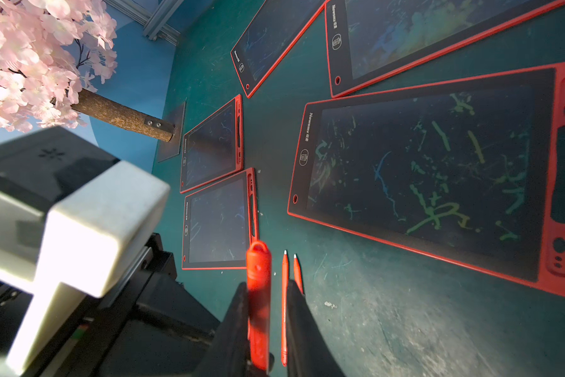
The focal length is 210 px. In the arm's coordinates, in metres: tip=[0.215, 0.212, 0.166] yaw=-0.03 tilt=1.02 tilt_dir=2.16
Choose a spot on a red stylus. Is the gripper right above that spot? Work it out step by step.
Red stylus: at (259, 259)
Going straight down, the gripper lands at: (376, 271)
Offset right in the image ≈ 0.013 m, ignoring height (the point only appears left of the landing spot because of the viewpoint)
Offset up in the image ≈ 0.015 m
Image right, in the arm's axes = (cos(yaw), sin(yaw)) = (cos(-0.03), sin(-0.03)) = (1.000, -0.030)
Image up, in the arm's axes = (-sin(yaw), cos(yaw)) = (0.030, 1.000)
Move = offset right · image right + offset up · image up = 0.013 · (1.000, -0.030) + 0.015 · (0.030, 1.000) = (0.013, 0.015) m
Target = tip + move = (0.215, 0.212) + (0.013, 0.015) = (0.228, 0.227) m
Length of the move = √(0.013² + 0.015²) = 0.01985 m
Lined up (within 0.02 m)? 0.01985 < 0.02, so yes
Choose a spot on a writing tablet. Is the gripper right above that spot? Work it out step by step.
Writing tablet: at (425, 168)
Going straight down, the gripper lands at: (376, 271)
Offset right in the image ≈ 0.054 m
Offset up in the image ≈ 0.084 m
Image right, in the arm's axes = (cos(yaw), sin(yaw)) = (cos(-0.03), sin(-0.03)) = (1.000, -0.030)
Image up, in the arm's axes = (-sin(yaw), cos(yaw)) = (0.030, 1.000)
Move = offset right · image right + offset up · image up = 0.054 · (1.000, -0.030) + 0.084 · (0.030, 1.000) = (0.057, 0.082) m
Target = tip + move = (0.215, 0.212) + (0.057, 0.082) = (0.272, 0.294) m
Length of the move = √(0.057² + 0.082²) = 0.100 m
Lined up (within 0.02 m)? 0.100 ≥ 0.02, so no
